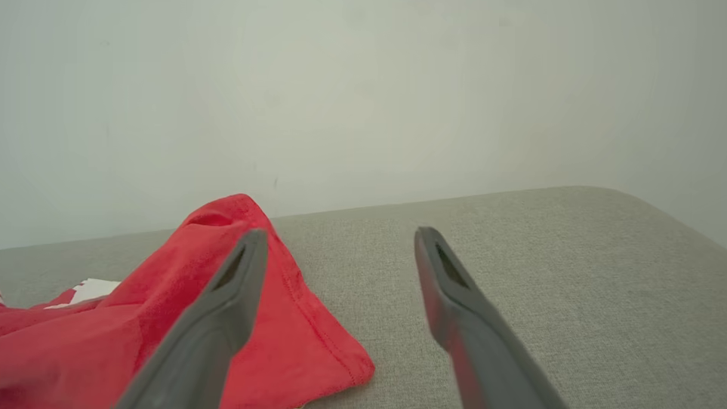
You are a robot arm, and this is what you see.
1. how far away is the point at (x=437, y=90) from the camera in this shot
around 596 millimeters
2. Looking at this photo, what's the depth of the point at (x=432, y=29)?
around 567 millimeters
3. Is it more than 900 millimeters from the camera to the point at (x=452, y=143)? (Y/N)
N
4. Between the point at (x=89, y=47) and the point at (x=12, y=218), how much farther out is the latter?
around 105 millimeters
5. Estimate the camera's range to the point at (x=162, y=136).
around 625 millimeters
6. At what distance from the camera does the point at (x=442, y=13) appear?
around 561 millimeters
